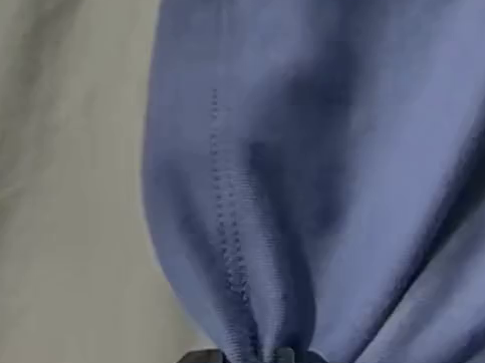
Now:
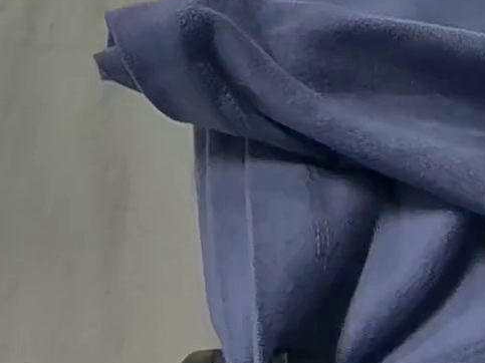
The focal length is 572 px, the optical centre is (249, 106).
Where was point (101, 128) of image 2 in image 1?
out of view
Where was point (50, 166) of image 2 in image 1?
out of view
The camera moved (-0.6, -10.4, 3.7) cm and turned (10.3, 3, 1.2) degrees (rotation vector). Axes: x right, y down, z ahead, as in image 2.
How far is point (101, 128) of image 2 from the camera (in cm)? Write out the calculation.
Match in image 1: out of view, so can't triangulate
Depth by eye ≈ 19.4 cm
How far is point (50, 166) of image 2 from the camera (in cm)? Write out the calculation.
Match in image 1: out of view, so can't triangulate
Depth by eye ≈ 18.4 cm
